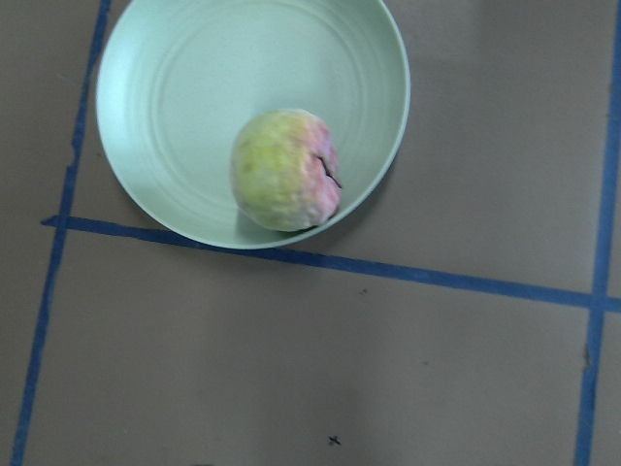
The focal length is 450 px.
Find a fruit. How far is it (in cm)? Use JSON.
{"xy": [285, 183], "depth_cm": 26.6}
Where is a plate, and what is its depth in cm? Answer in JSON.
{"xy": [190, 68], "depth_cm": 35.4}
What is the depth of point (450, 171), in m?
0.328
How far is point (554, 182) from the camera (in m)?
0.319
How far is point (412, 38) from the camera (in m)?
0.341
